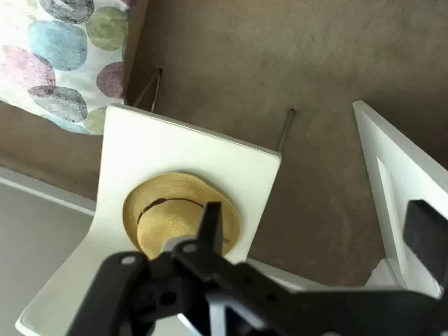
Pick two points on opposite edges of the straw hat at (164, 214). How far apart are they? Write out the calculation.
Actual size ~ 30.1 cm
Endpoints: (123, 218), (236, 209)
Size in the image = sqrt((236 - 123)**2 + (218 - 209)**2) = 113 px
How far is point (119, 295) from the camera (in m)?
0.091
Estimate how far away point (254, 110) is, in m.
1.233
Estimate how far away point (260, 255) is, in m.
1.475
